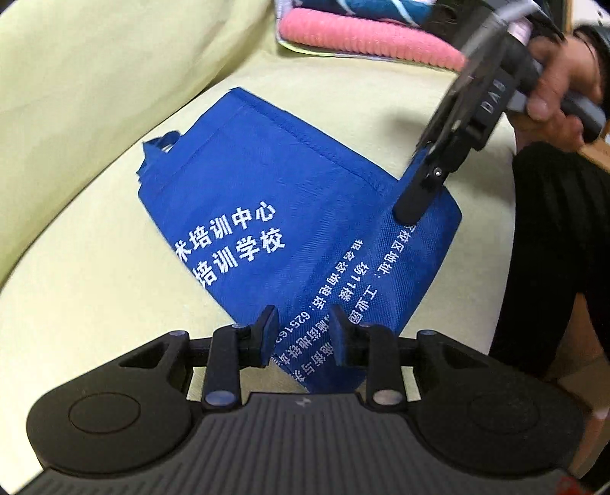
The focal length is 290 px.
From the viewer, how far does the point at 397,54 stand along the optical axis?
634 mm

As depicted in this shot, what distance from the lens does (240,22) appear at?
59.9 cm

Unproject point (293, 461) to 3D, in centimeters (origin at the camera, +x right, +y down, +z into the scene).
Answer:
(-0.3, 3.7, 4.3)

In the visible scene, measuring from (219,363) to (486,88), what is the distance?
0.575 feet

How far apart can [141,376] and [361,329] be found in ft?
0.269

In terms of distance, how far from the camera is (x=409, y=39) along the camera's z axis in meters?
0.576

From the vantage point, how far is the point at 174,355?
0.253 feet

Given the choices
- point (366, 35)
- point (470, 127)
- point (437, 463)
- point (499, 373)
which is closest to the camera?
point (437, 463)

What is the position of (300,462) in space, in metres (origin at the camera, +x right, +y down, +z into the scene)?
(-0.002, 0.037, 0.043)

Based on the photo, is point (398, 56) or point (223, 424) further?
point (398, 56)

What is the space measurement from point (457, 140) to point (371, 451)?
0.491 ft

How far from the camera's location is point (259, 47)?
77.0 cm

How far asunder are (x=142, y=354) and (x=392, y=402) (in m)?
0.073

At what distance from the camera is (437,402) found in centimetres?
5.7

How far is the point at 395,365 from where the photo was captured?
0.263 ft

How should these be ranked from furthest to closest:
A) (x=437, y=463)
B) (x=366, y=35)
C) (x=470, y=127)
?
(x=366, y=35)
(x=470, y=127)
(x=437, y=463)

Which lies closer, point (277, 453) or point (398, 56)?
point (277, 453)

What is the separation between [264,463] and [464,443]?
41 millimetres

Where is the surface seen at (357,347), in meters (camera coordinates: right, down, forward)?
(0.017, 0.033, 0.102)

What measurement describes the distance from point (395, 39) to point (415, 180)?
725 millimetres

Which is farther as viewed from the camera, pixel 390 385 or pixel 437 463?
pixel 390 385

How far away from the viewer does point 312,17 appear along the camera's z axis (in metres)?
0.668

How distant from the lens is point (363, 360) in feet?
0.335
